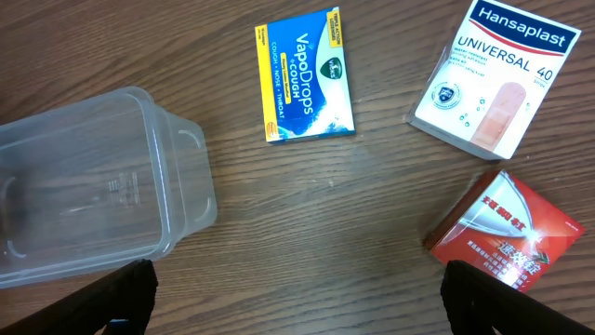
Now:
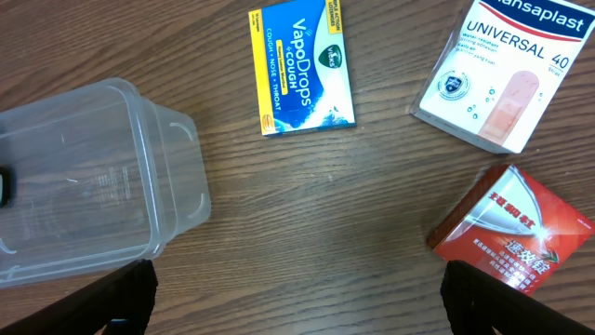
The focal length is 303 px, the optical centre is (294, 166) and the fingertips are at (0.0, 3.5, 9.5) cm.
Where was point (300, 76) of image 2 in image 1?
[303, 86]
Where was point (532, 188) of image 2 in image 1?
[522, 192]
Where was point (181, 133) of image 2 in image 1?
[189, 140]
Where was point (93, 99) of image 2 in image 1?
[107, 107]
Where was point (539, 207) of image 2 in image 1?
[529, 211]
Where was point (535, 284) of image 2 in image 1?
[527, 284]
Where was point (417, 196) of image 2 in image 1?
[414, 201]
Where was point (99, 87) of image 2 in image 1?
[115, 94]
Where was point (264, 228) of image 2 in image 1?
[267, 231]
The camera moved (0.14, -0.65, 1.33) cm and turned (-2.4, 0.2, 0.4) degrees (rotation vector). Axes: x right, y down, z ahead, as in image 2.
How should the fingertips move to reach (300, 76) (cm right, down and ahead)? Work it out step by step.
Match in image 1: (303, 86)
Lens distortion: small
Corrected for the turn = (303, 86) rotated by (2.4, -0.2, -0.4) degrees = (301, 72)
Disparity in y = 72 - 76 = -4 px, too small to triangulate
Depth by eye ~ 25.5 cm
Right of the camera = (x - centre x) * depth / focal length = (300 - 294) * 25.5 / 303 = 0.5 cm
Down from the camera = (y - centre y) * depth / focal length = (76 - 166) * 25.5 / 303 = -7.6 cm
From the fingertips = (right, down, depth) - fingertips = (0.5, -7.6, 25.5) - (0.0, 3.5, 9.5) = (0.5, -11.1, 16.0) cm
Between the fingers? no
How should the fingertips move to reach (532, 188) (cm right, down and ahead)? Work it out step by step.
Match in image 1: (522, 192)
Lens distortion: small
Corrected for the turn = (522, 192) rotated by (2.4, -0.2, -0.4) degrees = (520, 178)
Disparity in x = 520 - 532 = -12 px
Pixels from centre = 520 - 294 = 226 px
Depth = (focal length * move right - pixels from centre * move ahead) / disparity = (303 * 0.14 - 226 * 1.33) / (-12) = (42.42 - 300.58) / (-12) = -258.16 / (-12) = 21.5 cm
Right of the camera ~ 17.1 cm
Down from the camera ~ 1.6 cm
From the fingertips = (right, down, depth) - fingertips = (17.1, 1.6, 21.5) - (0.0, 3.5, 9.5) = (17.1, -1.9, 12.0) cm
Between the fingers? no
